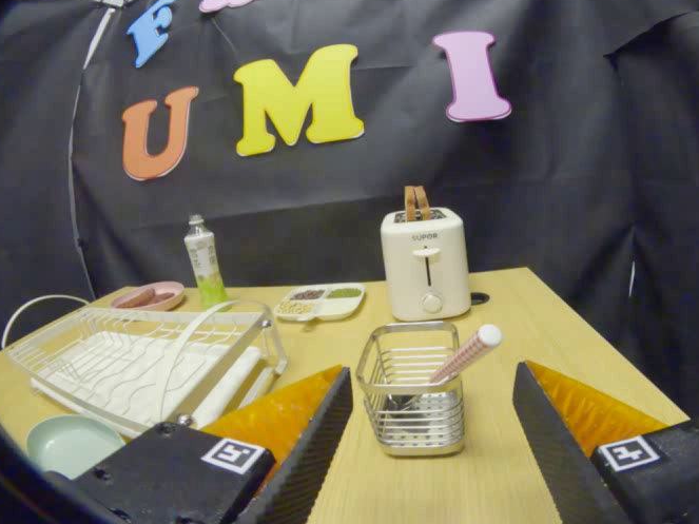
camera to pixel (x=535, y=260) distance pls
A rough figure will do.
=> 29 inches
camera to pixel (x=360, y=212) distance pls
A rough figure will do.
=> 31 inches
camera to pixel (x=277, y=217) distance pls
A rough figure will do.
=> 33 inches
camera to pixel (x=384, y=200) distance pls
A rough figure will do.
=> 31 inches
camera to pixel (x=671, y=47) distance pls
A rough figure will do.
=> 12 inches
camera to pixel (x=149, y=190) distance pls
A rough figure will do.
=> 35 inches
